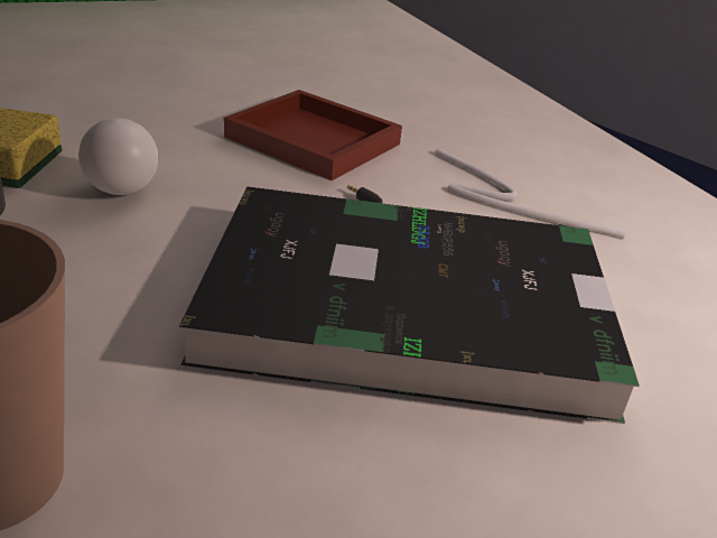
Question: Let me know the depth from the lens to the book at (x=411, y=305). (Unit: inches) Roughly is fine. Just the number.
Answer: 17

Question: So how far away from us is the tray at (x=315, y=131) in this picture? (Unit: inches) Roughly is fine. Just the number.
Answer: 27

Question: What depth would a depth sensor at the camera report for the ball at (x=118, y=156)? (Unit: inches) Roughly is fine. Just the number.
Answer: 21

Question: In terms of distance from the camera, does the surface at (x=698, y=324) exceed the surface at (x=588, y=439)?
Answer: Yes.

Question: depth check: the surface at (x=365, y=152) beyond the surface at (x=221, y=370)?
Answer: Yes.

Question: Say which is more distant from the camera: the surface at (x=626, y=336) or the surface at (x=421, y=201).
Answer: surface at (x=421, y=201)

